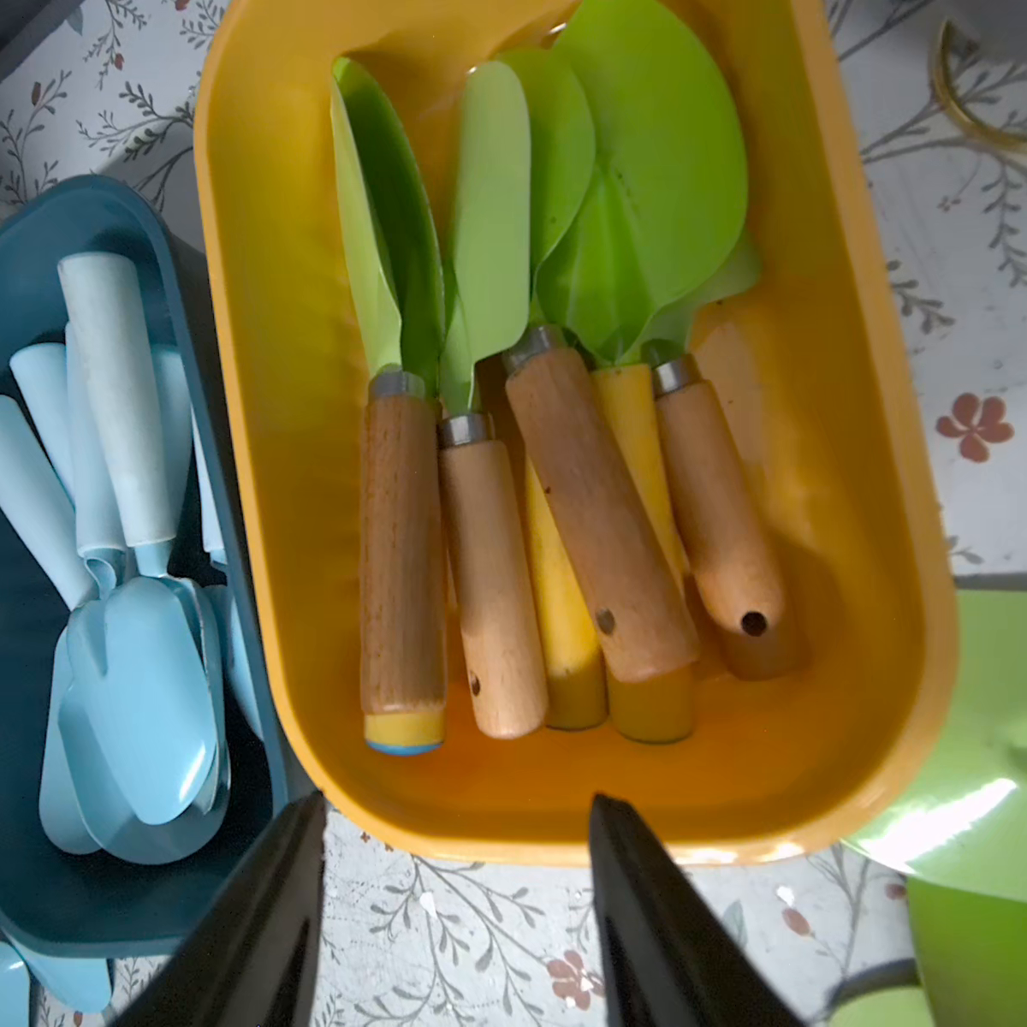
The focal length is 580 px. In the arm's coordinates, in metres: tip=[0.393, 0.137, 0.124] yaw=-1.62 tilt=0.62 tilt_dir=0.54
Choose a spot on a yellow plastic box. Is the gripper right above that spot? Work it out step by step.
Yellow plastic box: pixel (804, 750)
Going straight down, the gripper lands at: (570, 698)
Gap right in the picture ≈ 0.058 m
Gap up in the picture ≈ 0.000 m
Picture right, in the arm's axes = (cos(yaw), sin(yaw)) = (cos(-1.62), sin(-1.62)) = (-0.049, -0.999)
Picture up, in the arm's axes = (-sin(yaw), cos(yaw)) = (0.999, -0.049)
Move = gap right * picture right + gap up * picture up = 0.058 * (-0.049, -0.999) + 0.000 * (0.999, -0.049) = (-0.003, -0.058) m
Target = tip + move = (0.393, 0.137) + (-0.003, -0.058) = (0.390, 0.079) m
Distance to move = sqrt((-0.003)^2 + (-0.058)^2) = 0.058 m
Lined up (within 0.02 m)? 0.058 >= 0.02, so no
